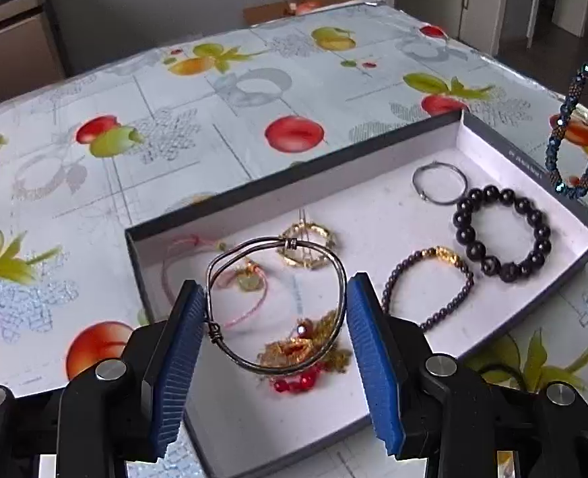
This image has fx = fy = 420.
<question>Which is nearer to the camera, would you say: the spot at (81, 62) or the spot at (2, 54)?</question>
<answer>Of the spot at (2, 54) and the spot at (81, 62), the one nearer the lens is the spot at (2, 54).</answer>
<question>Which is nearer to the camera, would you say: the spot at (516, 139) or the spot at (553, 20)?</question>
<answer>Of the spot at (553, 20) and the spot at (516, 139), the one nearer the lens is the spot at (516, 139).</answer>
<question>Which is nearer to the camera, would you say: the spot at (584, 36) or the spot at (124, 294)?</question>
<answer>Of the spot at (124, 294) and the spot at (584, 36), the one nearer the lens is the spot at (124, 294).</answer>
